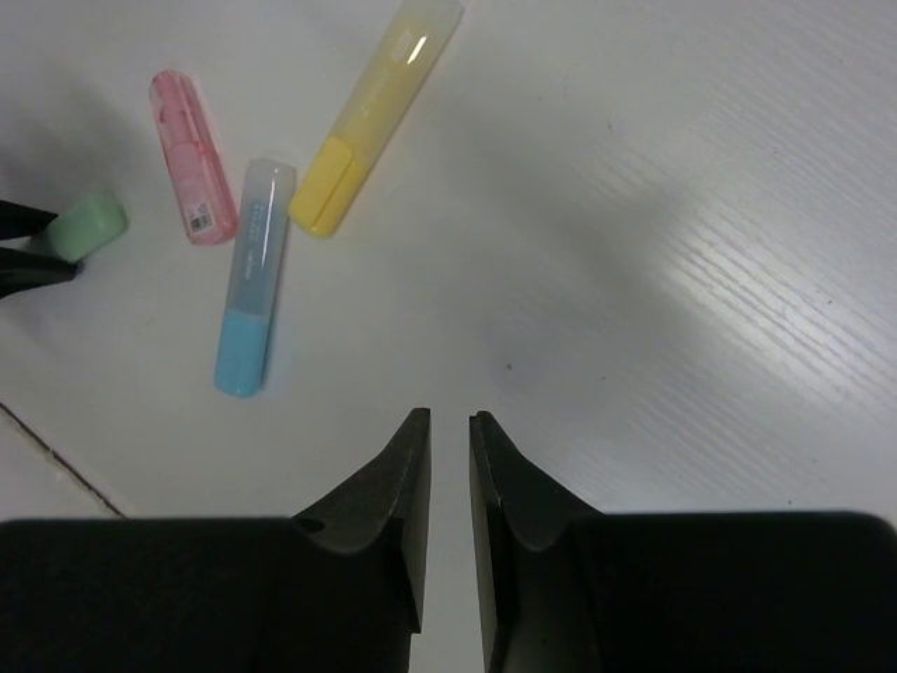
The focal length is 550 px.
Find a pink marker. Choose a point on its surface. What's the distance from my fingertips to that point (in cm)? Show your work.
Where the fingertips would meet: at (448, 423), depth ≈ 14.9 cm
Pink marker: at (192, 157), depth ≈ 26.6 cm
Ahead = object depth − fingertip depth = 26.6 − 14.9 = 11.7 cm
Right of the fingertips ≈ -12.6 cm
Down from the fingertips ≈ -11.2 cm
Straight-line distance = √(ahead² + right² + down²) = √(11.7² + (-12.6)² + (-11.2)²) = 20.5 cm
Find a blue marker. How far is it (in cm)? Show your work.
Location: (251, 281)
Edge pixels: (234, 396), (274, 161)
Apparent size = √((274 − 234)² + (396 − 161)²) = 238 px
Physical size ≈ 11.7 cm
Distance from the camera = focal length × physical size / apparent size = 550 × 11.7 / 238 = 27.0 cm
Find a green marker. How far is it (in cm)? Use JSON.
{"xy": [87, 225], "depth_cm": 29.3}
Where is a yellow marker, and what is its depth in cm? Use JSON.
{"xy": [370, 119], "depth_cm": 23.4}
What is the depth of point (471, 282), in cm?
24.5
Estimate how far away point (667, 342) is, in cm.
22.5
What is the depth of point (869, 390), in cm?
20.6
